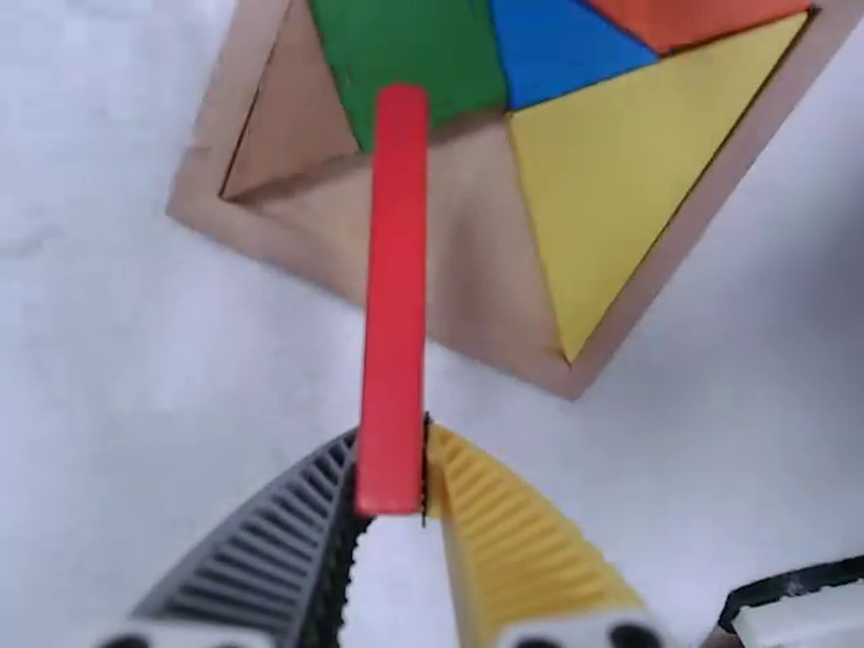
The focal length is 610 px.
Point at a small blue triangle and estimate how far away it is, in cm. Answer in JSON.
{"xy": [559, 47], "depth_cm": 13.6}
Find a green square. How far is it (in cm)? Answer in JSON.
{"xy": [436, 46], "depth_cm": 13.3}
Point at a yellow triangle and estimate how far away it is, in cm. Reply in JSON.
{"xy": [613, 154], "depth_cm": 15.1}
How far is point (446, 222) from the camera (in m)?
0.158
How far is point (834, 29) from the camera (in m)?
0.138
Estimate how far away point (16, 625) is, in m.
0.227
